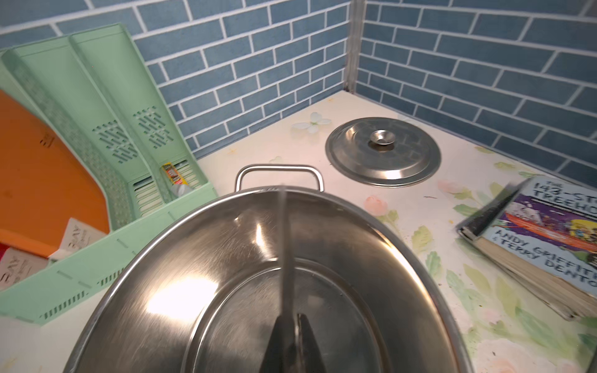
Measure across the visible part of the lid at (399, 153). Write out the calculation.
Real size ~ 26.0 cm
Opposite edges: (325, 146), (440, 157)
Size in the image = sqrt((440 - 325)**2 + (157 - 146)**2) = 116 px
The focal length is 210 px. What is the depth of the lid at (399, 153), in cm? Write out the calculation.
Depth = focal length * real size / size in the image = 210 * 26.0 / 116 = 47.1 cm
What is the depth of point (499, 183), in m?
0.415
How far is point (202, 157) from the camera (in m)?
0.585
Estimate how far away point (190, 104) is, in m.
0.506
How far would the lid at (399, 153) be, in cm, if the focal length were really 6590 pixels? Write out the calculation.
Depth = focal length * real size / size in the image = 6590 * 26.0 / 116 = 1477.1 cm
